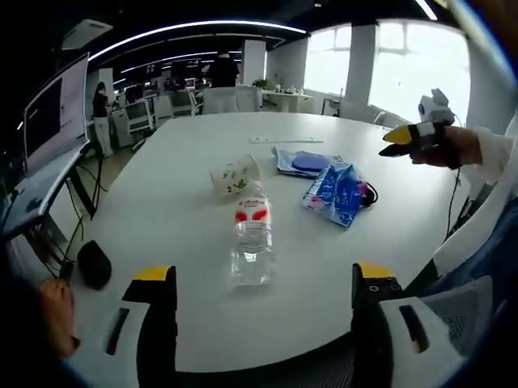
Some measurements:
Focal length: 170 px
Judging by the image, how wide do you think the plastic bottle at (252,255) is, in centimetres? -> Roughly 4.5 centimetres.
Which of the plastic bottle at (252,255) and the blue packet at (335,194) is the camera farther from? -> The blue packet.
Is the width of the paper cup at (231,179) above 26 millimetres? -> Yes.
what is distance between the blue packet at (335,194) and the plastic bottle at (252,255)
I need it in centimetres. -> Roughly 18.2 centimetres.
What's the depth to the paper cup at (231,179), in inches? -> Roughly 12.1 inches.
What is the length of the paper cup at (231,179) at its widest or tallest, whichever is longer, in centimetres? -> Roughly 8.9 centimetres.
